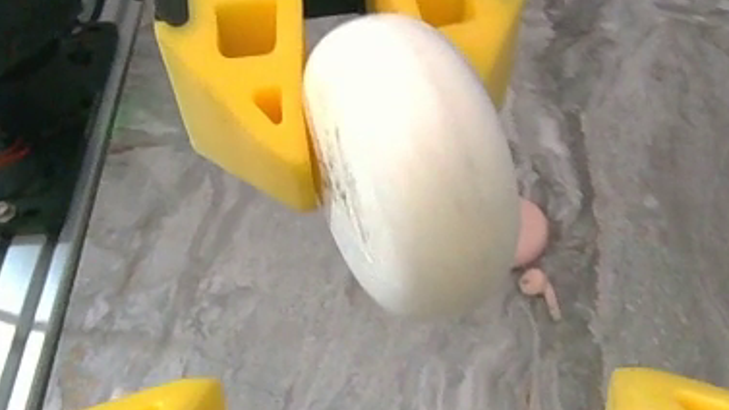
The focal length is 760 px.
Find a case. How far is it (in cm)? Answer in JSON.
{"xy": [410, 163], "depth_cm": 10.0}
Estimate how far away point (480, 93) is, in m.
0.105
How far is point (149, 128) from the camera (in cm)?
54.1
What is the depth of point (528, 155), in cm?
52.2
